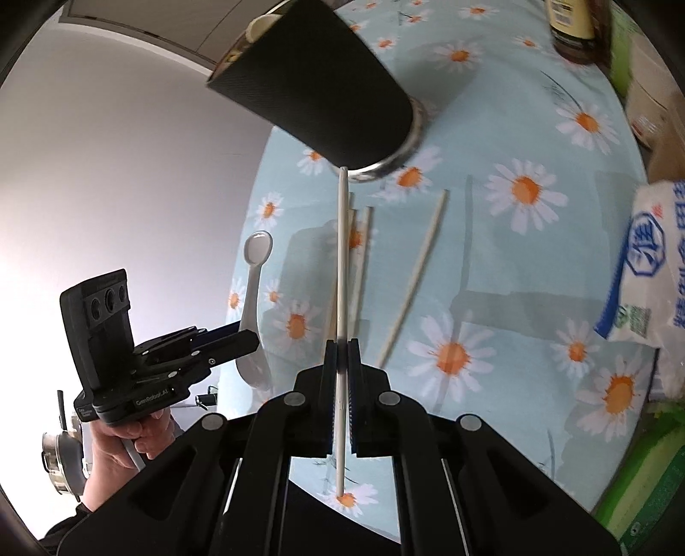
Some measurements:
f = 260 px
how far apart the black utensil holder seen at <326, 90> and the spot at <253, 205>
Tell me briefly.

About 24.6 cm.

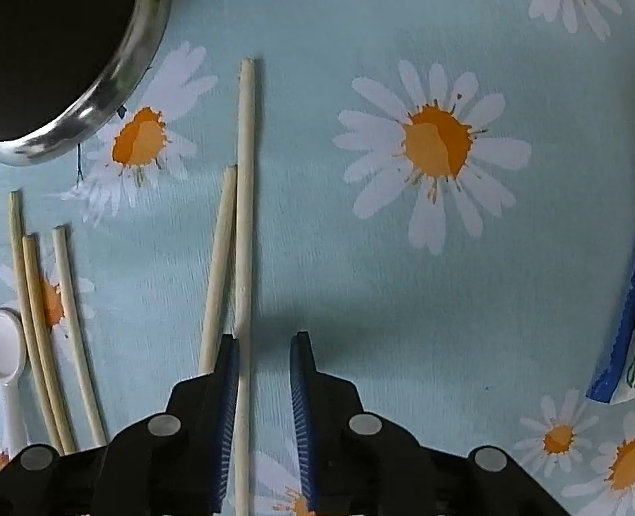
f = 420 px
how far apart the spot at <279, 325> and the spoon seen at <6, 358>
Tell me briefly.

About 12.6 cm.

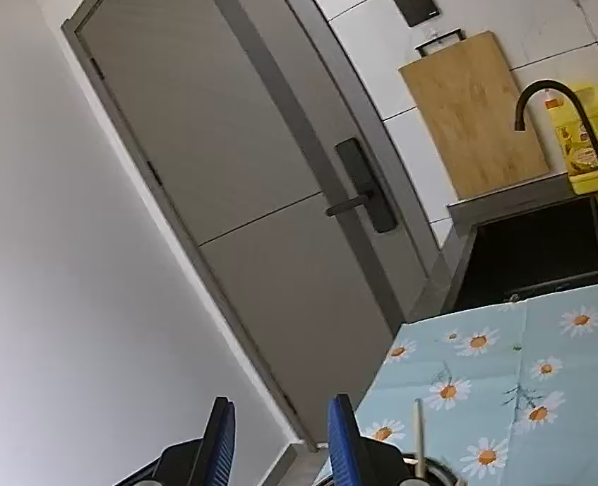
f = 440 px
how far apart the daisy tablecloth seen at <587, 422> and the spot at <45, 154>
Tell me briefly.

About 165.6 cm.

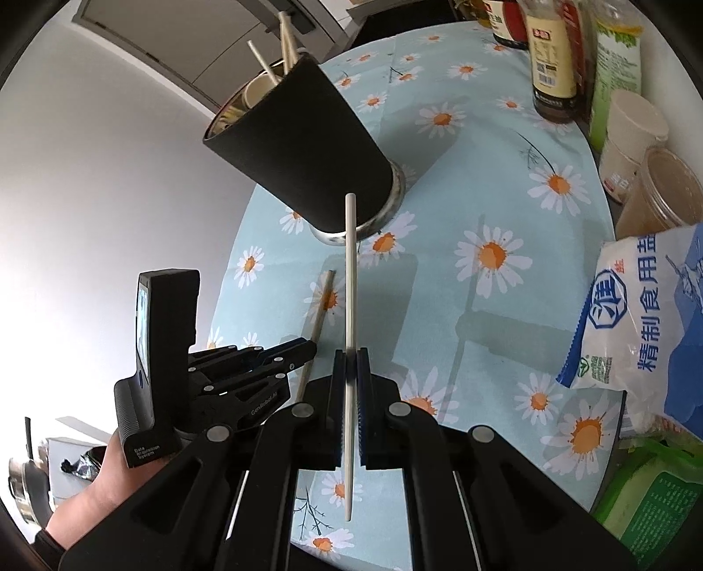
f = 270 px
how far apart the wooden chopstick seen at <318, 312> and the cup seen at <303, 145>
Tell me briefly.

About 15.6 cm.

